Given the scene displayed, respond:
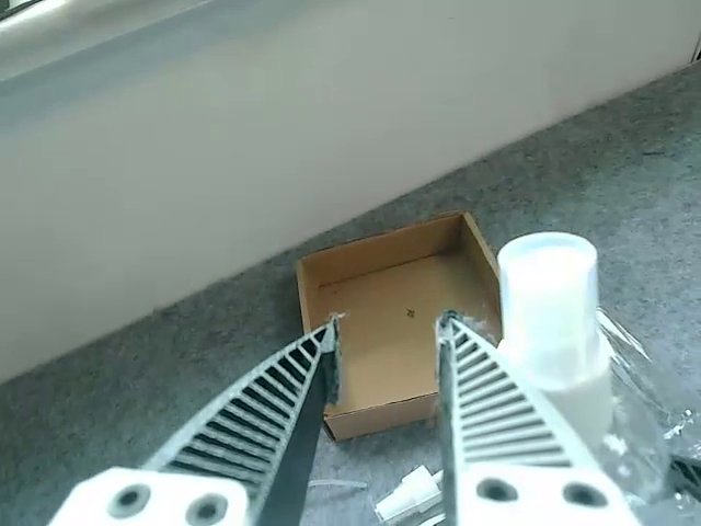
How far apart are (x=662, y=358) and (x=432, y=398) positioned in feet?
0.53

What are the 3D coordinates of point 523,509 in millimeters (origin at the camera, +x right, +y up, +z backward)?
(25, -35, -71)

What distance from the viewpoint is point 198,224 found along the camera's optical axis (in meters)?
0.46

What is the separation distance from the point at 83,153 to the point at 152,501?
36.4 centimetres

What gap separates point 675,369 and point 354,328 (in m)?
0.23

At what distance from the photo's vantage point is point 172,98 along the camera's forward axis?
376 millimetres

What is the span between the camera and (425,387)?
1.207ft

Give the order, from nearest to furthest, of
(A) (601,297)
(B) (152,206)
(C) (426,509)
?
(C) (426,509)
(A) (601,297)
(B) (152,206)

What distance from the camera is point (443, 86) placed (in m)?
0.48

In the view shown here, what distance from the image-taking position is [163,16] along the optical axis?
316 mm

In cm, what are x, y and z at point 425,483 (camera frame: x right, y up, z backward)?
(4.9, -13.9, -31.4)

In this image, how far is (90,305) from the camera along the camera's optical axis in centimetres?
46.0

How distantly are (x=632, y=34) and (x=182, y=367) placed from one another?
579 millimetres

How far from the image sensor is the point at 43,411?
17.42 inches

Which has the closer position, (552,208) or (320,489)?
(320,489)

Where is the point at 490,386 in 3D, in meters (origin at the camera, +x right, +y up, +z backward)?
(0.029, -0.025, -0.103)

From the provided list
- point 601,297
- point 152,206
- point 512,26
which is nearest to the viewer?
point 601,297

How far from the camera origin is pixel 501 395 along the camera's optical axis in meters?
0.10

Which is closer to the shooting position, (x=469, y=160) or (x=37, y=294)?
(x=37, y=294)

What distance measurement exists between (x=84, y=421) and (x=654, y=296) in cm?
47.2

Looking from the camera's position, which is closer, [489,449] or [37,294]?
[489,449]

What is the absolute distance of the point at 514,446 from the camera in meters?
0.09

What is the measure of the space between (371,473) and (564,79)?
454 mm
